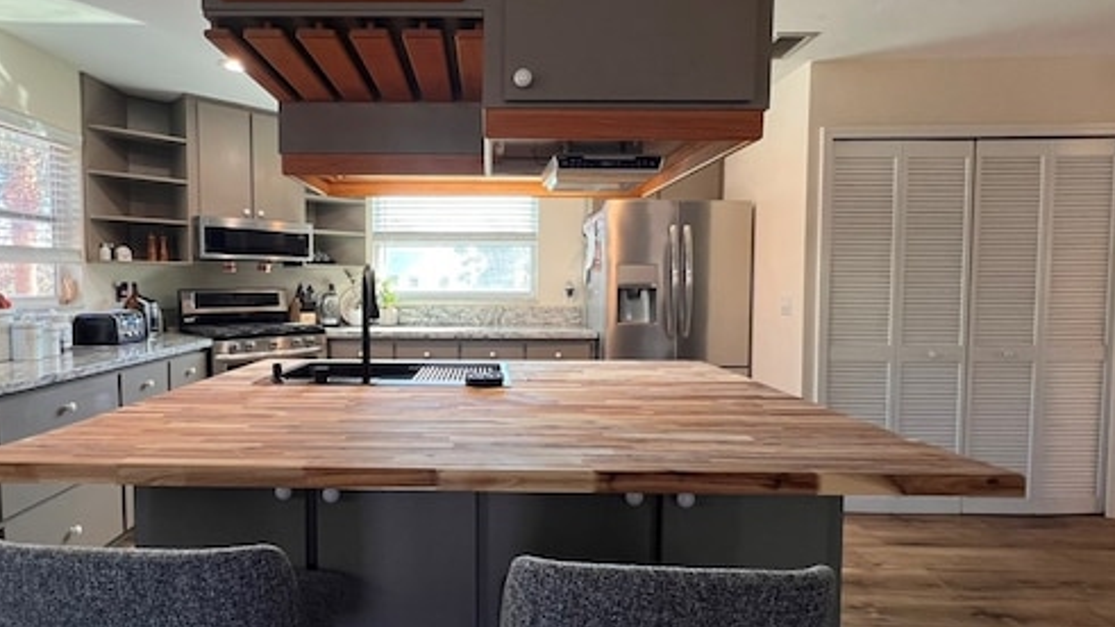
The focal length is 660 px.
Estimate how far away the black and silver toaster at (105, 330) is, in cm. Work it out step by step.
Opposite edges: (71, 330), (147, 325)
Real span ≈ 39.0 cm
Span in pixels = √((147 − 71)² + (330 − 325)²) = 76 px
Distance from the camera = focal length × real span / span in pixels = 660 × 39.0 / 76 = 338.7 cm
